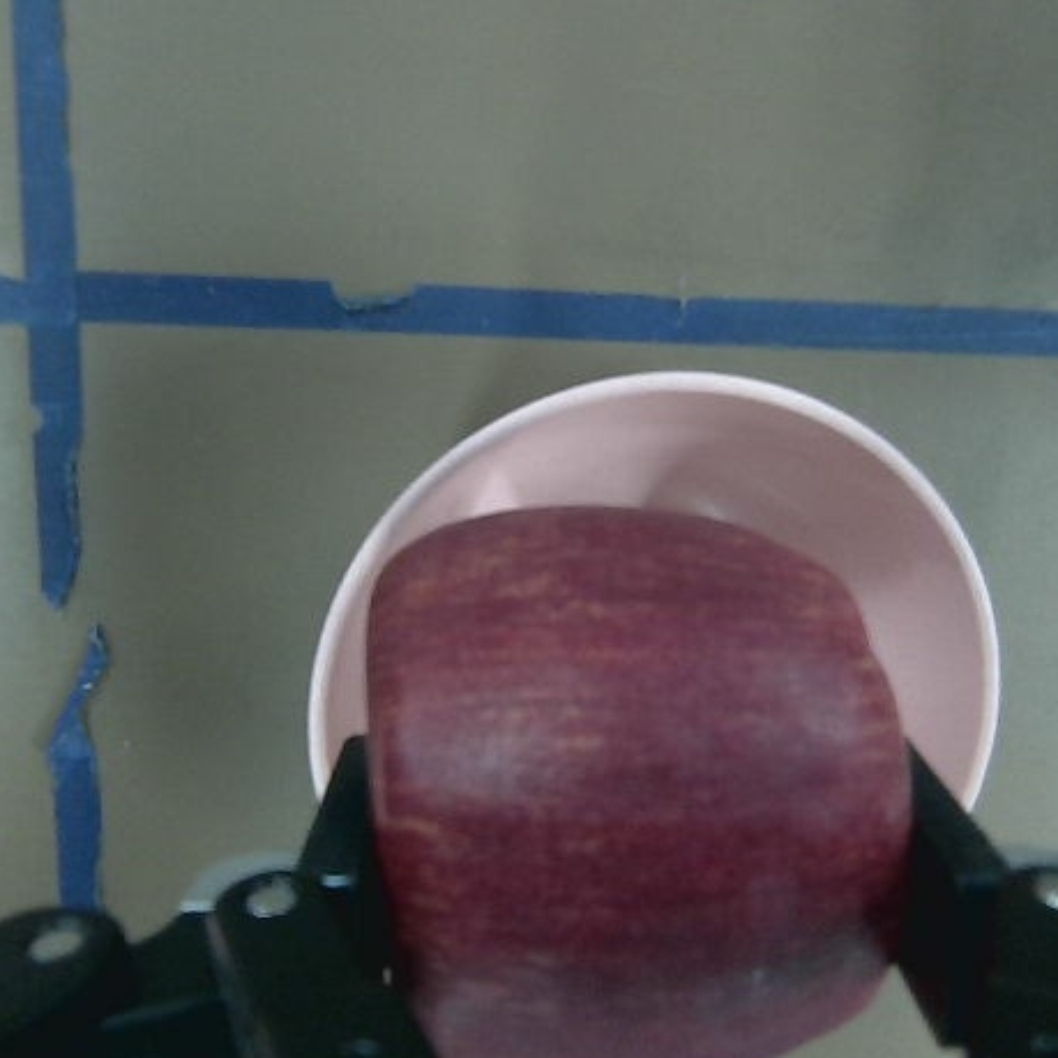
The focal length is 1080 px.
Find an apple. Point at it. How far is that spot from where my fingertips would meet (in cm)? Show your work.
Where the fingertips would meet: pixel (626, 792), depth ≈ 15.9 cm
Apple: pixel (639, 759), depth ≈ 11.9 cm
Ahead = object depth - fingertip depth = 11.9 - 15.9 = -4.0 cm
Right of the fingertips ≈ -0.1 cm
Down from the fingertips ≈ -1.3 cm
Distance = √(ahead² + right² + down²) = √((-4.0)² + (-0.1)² + (-1.3)²) = 4.2 cm
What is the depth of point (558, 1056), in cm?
12.0
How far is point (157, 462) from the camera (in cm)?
22.1
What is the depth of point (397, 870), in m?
0.119
